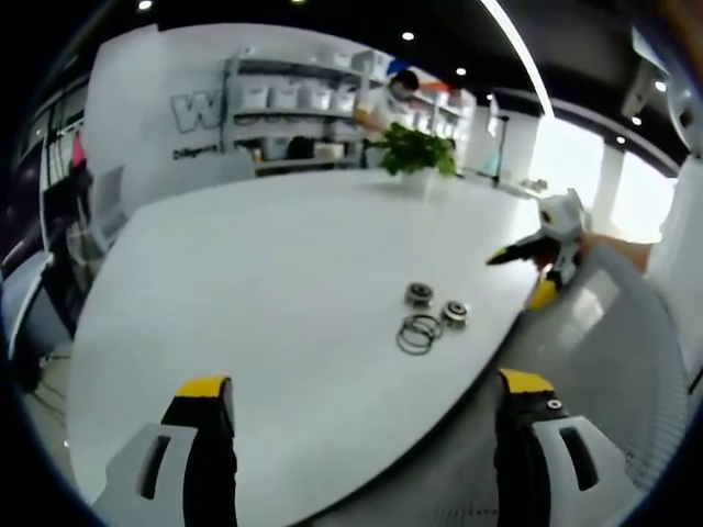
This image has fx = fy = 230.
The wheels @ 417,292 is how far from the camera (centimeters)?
about 32.0 centimeters
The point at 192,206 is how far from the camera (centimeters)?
about 66.0 centimeters
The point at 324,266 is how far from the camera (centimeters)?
about 39.3 centimeters
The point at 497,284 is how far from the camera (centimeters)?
about 38.8 centimeters
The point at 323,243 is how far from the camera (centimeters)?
about 46.9 centimeters
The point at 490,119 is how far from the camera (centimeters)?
about 150.3 centimeters
